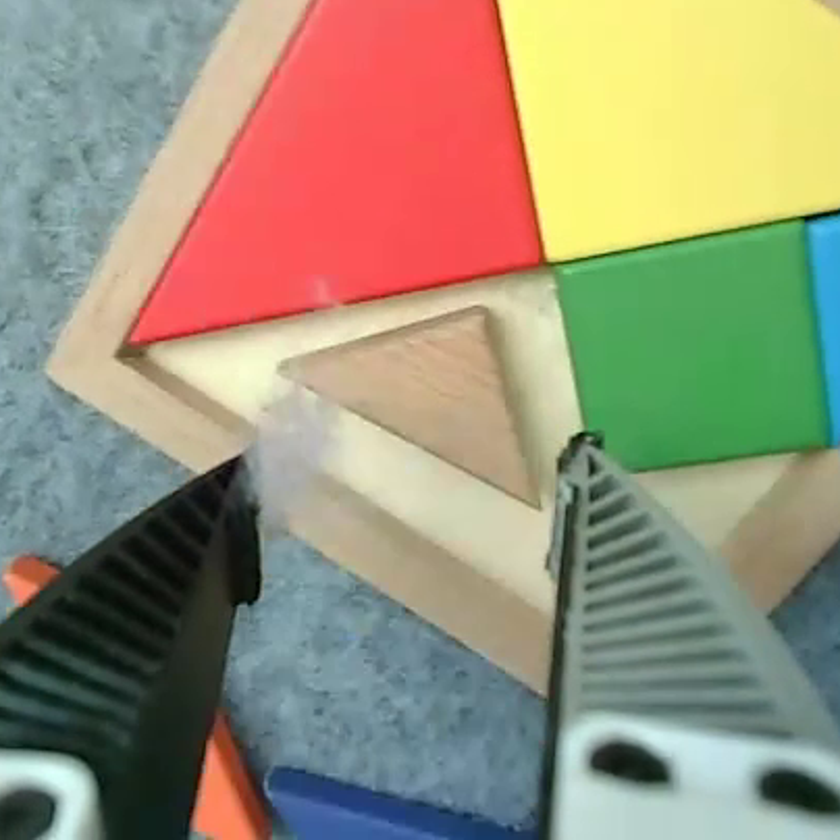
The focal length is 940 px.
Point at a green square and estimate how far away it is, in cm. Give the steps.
Position in the image: (691, 331)
Endpoints: (679, 242), (708, 461)
Size in the image = sqrt((708 - 679)**2 + (461 - 242)**2) = 221 px
Real size ~ 3.4 cm
Depth = focal length * real size / size in the image = 940 * 3.4 / 221 = 14.5 cm
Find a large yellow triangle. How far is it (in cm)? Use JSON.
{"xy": [695, 100], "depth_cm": 13.2}
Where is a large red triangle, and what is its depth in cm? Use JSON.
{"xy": [373, 179], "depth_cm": 14.1}
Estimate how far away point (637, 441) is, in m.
0.15
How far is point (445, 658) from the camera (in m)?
0.17
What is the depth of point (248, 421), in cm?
16.0
